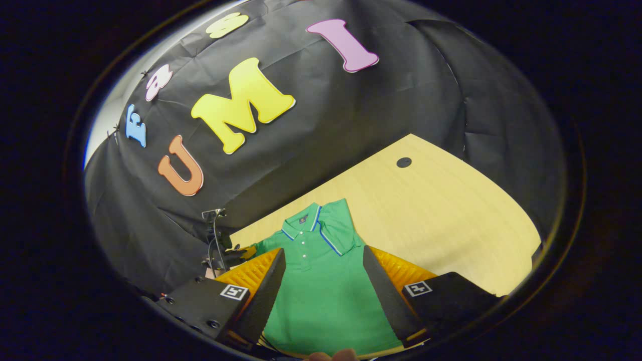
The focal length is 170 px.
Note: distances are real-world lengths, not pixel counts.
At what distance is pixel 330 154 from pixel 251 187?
1.226ft

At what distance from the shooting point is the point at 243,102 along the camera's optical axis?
1.503 ft

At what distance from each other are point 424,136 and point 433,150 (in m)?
0.188

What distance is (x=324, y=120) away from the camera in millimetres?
530

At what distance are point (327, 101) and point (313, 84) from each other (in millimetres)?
85

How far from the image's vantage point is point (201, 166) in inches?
22.51

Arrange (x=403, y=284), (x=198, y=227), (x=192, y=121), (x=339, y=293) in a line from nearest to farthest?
(x=403, y=284), (x=339, y=293), (x=192, y=121), (x=198, y=227)

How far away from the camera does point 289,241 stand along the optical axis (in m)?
0.508

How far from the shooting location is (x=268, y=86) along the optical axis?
440 millimetres

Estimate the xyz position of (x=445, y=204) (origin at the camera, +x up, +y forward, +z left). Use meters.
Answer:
(-0.055, 0.308, -0.304)

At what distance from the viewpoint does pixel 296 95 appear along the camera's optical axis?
1.545ft

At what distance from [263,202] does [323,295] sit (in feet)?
1.751

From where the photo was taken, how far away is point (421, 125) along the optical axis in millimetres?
557

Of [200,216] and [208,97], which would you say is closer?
[208,97]

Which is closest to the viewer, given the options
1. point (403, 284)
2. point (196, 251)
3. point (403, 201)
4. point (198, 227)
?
point (403, 284)

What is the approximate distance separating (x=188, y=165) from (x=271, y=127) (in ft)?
1.503

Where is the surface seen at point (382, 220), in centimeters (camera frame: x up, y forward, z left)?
(-10.8, 39.0, -15.9)

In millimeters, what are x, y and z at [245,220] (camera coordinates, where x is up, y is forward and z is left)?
(-215, 764, 405)

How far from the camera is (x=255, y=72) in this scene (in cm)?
39.6

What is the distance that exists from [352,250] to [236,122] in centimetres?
61.2

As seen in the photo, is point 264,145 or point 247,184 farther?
point 247,184

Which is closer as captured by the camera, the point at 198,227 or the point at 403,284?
the point at 403,284

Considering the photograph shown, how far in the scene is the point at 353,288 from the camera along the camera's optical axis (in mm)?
283
